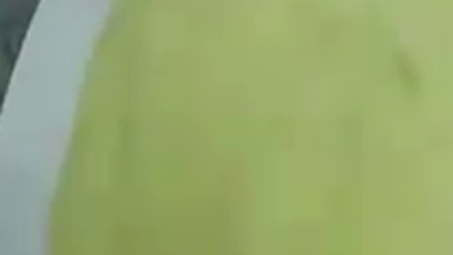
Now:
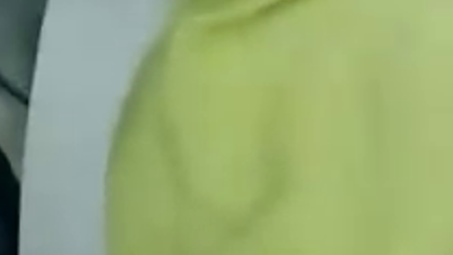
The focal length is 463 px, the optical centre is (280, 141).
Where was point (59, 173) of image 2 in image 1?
[23, 225]
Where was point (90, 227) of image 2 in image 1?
out of view
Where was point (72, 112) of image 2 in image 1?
[43, 161]
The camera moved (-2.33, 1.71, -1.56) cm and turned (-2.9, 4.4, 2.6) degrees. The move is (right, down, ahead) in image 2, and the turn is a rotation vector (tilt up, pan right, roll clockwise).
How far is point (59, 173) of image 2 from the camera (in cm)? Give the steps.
Same point in image 1: (23, 225)
Lens distortion: too large to triangulate
Estimated depth: about 16.6 cm
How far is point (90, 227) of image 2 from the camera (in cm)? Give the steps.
Same point in image 1: out of view, so can't triangulate
Estimated depth: about 15.1 cm
